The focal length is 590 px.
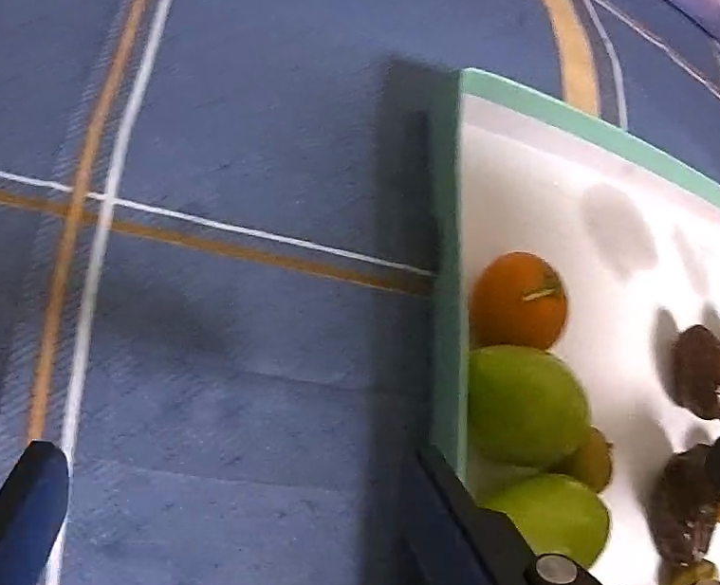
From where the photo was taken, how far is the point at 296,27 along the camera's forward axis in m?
0.215

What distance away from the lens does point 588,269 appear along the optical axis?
9.63 inches

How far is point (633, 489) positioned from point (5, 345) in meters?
0.247

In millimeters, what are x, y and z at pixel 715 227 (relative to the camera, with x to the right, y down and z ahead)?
(221, -38, 308)

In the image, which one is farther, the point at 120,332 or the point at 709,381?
the point at 709,381

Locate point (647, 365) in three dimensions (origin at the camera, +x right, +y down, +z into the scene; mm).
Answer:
(136, 33, 248)

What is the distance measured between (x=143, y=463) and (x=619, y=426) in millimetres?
191

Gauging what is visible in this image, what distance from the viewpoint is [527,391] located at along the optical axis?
6.66 inches

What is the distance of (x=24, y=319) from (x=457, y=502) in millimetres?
126

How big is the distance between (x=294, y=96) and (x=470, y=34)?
0.106 m

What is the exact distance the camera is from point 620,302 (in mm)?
249

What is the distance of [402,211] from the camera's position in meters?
0.211

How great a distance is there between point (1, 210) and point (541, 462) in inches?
7.36

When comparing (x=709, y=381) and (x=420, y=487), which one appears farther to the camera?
(x=709, y=381)

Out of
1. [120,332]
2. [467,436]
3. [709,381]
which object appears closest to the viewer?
[120,332]

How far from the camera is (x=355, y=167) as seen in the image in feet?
0.680

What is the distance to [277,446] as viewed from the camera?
0.552ft

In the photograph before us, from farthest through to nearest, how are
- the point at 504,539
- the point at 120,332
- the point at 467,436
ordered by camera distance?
the point at 467,436 > the point at 120,332 > the point at 504,539

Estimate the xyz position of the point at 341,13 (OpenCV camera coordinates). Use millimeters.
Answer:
(-3, -117, 227)

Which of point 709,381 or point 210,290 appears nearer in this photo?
point 210,290

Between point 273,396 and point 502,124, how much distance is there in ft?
0.485

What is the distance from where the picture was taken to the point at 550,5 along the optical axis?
0.296 m

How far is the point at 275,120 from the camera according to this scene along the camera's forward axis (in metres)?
0.199
